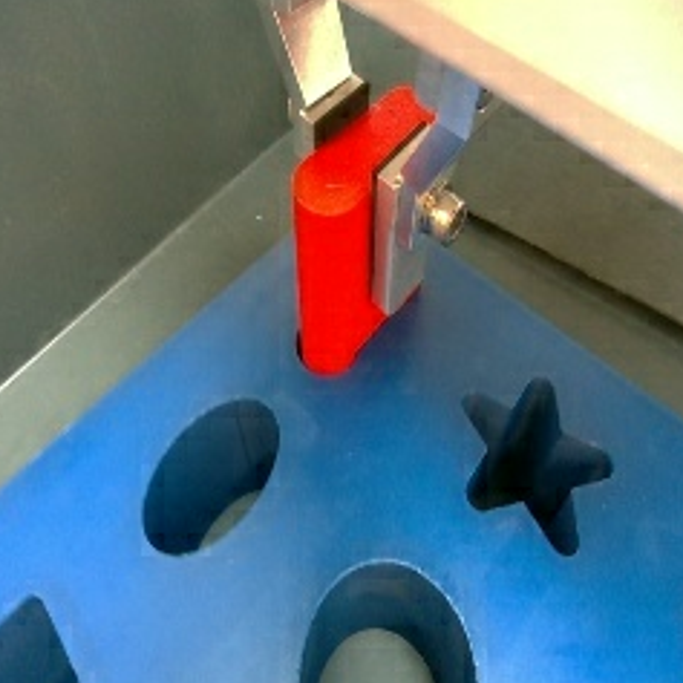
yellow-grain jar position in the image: no yellow-grain jar in this image
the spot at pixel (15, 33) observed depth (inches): 7.7
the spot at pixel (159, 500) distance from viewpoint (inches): 5.7
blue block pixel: (644, 600)
